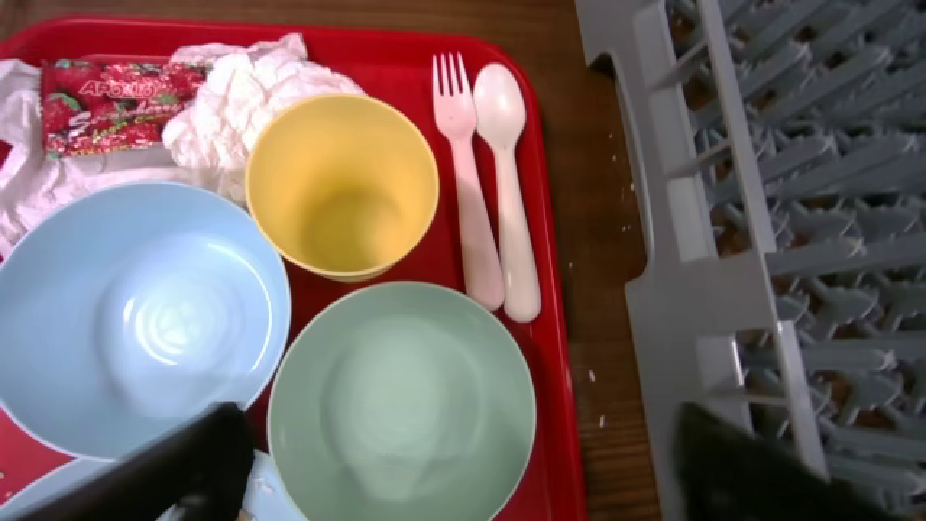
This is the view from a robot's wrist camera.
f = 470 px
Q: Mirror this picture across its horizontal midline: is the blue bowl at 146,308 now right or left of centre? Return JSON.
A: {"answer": "left"}
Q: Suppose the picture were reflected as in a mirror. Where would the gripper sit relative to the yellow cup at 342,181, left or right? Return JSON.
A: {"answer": "left"}
